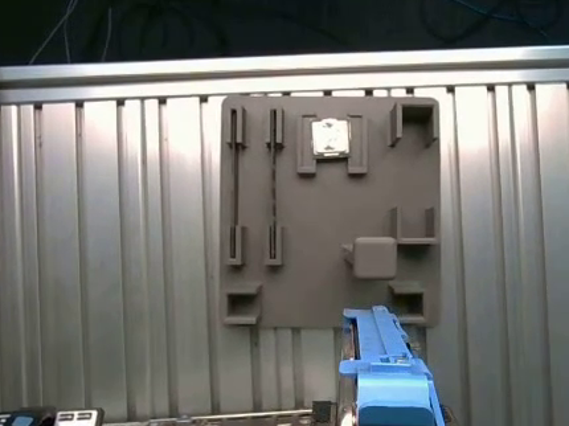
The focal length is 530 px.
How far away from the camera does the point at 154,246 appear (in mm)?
512

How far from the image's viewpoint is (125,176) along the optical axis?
1.700 ft

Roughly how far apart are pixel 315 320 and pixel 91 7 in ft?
4.024

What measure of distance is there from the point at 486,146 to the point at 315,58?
186 mm

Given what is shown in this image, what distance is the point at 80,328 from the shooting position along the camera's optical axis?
0.514 meters

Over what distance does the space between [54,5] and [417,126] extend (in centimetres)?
125.1

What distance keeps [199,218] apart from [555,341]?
0.361 meters

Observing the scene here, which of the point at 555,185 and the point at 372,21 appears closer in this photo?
the point at 555,185

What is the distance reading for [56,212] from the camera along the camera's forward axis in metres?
0.522

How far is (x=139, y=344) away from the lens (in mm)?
508

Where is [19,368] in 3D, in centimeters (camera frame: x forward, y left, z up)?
(51.7, 25.0, -14.8)

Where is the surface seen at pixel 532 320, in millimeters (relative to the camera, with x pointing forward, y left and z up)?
(477, -238, -103)

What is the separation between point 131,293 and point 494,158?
371 mm

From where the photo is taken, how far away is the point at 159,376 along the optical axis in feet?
1.656

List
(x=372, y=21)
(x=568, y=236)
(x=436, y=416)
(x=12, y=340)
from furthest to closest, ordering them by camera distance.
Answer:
(x=372, y=21) → (x=12, y=340) → (x=568, y=236) → (x=436, y=416)

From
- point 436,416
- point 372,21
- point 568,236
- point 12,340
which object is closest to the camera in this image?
point 436,416

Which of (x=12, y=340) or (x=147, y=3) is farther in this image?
(x=147, y=3)

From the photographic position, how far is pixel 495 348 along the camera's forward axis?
0.479 m

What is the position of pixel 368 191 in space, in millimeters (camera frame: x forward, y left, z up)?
(490, -80, 20)

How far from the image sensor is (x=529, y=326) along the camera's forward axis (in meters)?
0.477

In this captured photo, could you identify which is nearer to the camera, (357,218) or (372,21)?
(357,218)

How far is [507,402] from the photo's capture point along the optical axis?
18.69 inches

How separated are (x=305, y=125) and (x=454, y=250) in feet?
0.608
